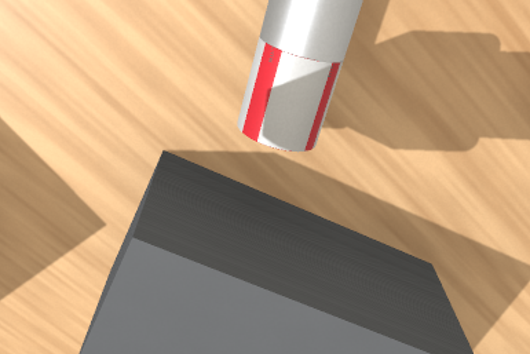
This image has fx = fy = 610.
To face the block at (276, 328) head-on, the hand should translate 0.005 m left and 0.051 m down.
The up/down offset of the battery from the tool axis, in the end effector's frame, is 0.017 m up.
Relative to the jaws, the side-to-side position of the spot at (434, 289) is 0.051 m right.
